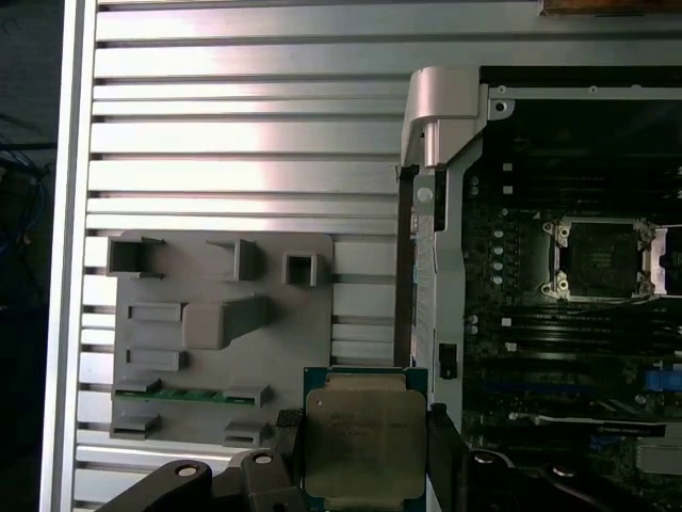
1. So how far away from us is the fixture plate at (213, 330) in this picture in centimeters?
That's 27.2 cm.
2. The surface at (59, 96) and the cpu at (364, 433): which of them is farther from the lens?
Probably the surface at (59, 96).
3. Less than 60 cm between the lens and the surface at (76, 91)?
yes
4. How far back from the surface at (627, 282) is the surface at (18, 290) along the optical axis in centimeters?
Close to 95.6 cm.
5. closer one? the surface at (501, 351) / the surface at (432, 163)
The nearer one is the surface at (432, 163).
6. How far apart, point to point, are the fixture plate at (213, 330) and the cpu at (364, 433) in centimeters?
That's roughly 15.4 cm.
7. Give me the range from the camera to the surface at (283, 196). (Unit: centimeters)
It's roughly 42.2 cm from the lens.
